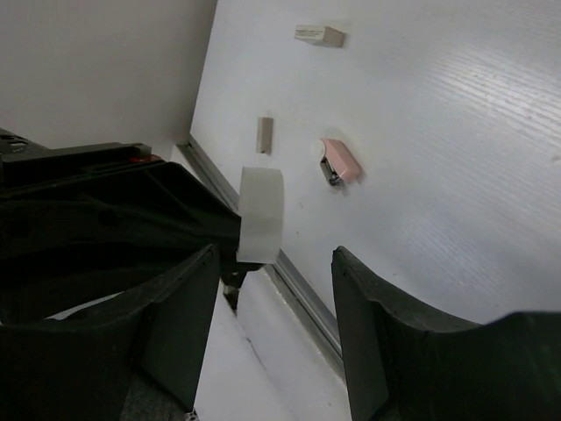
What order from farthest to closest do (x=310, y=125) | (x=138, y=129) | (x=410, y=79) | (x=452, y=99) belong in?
(x=138, y=129) > (x=310, y=125) > (x=410, y=79) > (x=452, y=99)

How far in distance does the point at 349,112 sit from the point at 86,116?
1.789 feet

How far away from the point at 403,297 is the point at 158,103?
751mm

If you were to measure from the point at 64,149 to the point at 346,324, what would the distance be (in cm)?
16.6

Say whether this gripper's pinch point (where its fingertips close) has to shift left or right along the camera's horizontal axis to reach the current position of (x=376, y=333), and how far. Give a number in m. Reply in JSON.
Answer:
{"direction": "right", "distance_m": 0.025}

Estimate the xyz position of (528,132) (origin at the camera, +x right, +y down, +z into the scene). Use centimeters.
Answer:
(18.4, -5.8, 26.1)

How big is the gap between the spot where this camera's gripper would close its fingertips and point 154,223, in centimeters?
6.1

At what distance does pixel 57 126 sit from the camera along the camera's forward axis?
654 mm

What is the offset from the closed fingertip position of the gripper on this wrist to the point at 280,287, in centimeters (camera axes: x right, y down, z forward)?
(-0.6, 10.1, 37.4)

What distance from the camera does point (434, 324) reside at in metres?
0.07

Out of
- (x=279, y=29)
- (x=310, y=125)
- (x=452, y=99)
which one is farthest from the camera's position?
(x=279, y=29)

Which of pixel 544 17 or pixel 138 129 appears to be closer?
pixel 544 17

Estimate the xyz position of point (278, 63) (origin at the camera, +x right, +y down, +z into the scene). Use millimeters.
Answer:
(-14, -209, 496)

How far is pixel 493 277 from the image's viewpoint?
0.938 feet

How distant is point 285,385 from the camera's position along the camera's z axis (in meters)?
0.53

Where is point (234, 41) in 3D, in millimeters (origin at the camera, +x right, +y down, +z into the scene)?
(-92, -285, 587)

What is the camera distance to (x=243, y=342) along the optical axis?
0.62 meters

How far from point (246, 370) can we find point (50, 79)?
0.63 metres

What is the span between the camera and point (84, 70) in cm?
62.4

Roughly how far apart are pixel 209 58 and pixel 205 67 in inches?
0.79

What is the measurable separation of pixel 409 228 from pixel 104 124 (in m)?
0.64

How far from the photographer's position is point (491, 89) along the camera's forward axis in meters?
0.28

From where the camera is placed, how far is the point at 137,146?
7.99 inches

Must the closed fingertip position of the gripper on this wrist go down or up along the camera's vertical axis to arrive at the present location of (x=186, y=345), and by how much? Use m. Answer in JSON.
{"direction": "down", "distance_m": 0.022}

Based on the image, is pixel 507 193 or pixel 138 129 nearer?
pixel 507 193

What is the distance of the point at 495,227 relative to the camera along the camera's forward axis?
282 mm

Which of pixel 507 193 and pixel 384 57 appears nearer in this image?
pixel 507 193
